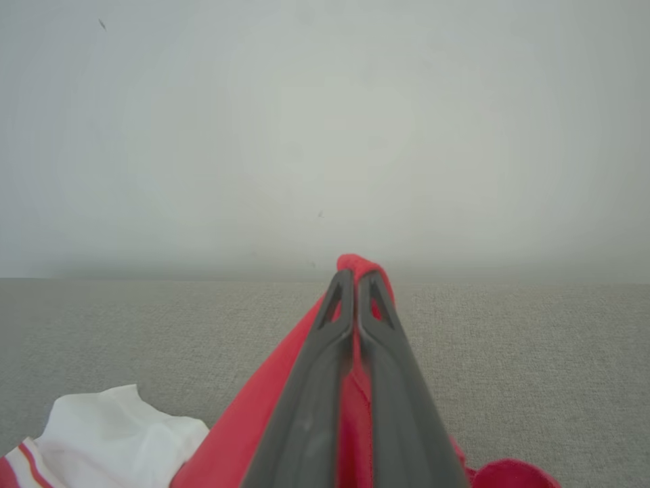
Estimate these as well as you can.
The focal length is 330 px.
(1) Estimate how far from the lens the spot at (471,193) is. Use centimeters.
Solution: 39.0 cm
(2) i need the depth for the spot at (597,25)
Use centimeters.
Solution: 26.8 cm
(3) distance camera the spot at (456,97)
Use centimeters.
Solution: 32.9 cm
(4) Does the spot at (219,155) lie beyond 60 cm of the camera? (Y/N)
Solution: N
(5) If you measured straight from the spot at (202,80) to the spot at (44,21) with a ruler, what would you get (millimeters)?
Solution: 171 mm
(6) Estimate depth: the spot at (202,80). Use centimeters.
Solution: 36.8 cm
